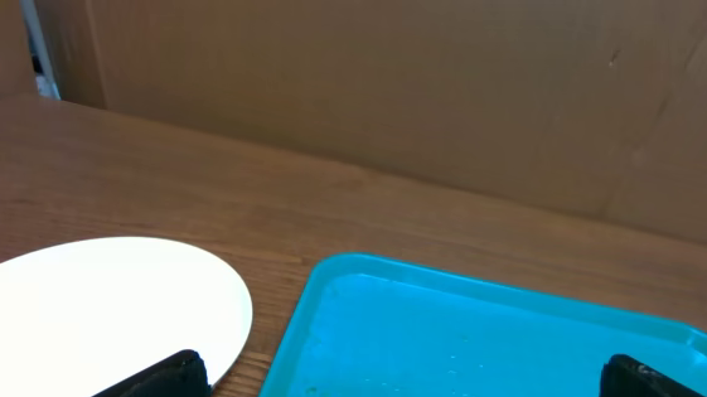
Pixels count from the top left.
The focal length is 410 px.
Right now, the white plate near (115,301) is 29.2 centimetres from the gripper tips.
The axial distance from the jaws to the large turquoise-blue rectangular plastic tray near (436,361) is 17.0 centimetres.
Lining my fingers up with the large turquoise-blue rectangular plastic tray takes a sideways move of 2.6 centimetres to the right.
